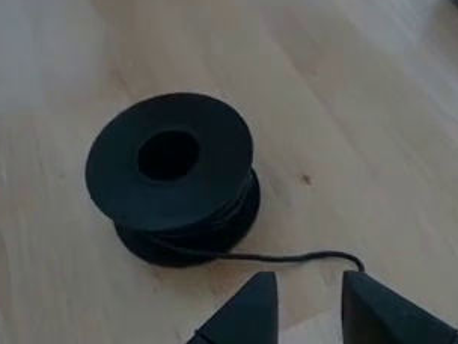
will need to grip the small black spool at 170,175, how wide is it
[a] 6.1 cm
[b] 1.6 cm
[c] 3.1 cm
a
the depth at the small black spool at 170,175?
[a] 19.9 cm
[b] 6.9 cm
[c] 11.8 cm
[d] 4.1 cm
a
